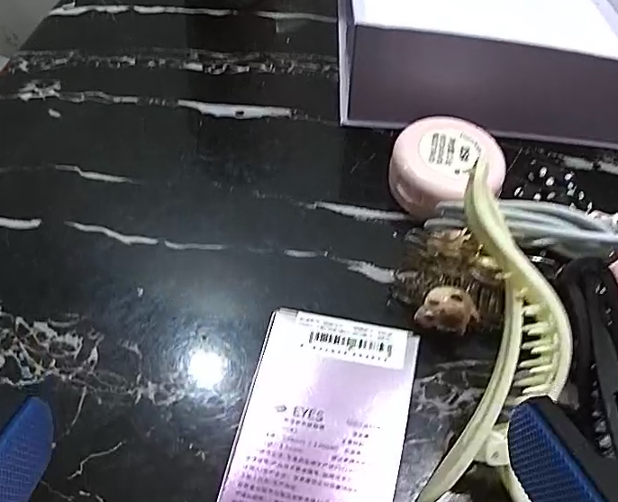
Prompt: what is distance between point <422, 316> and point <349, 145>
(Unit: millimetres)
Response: 99 millimetres

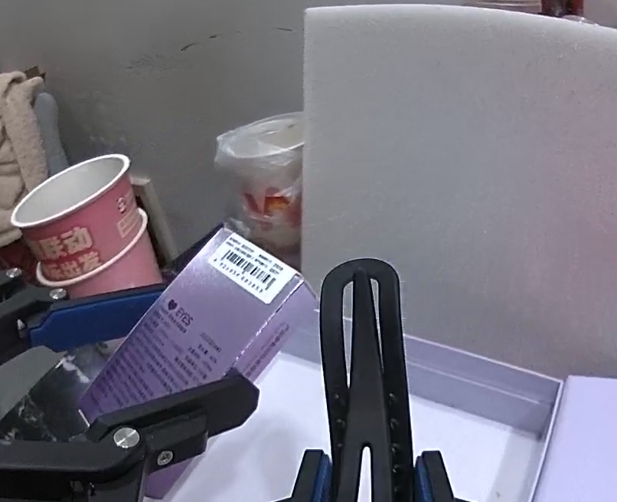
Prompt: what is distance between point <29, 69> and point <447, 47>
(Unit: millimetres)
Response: 1225 millimetres

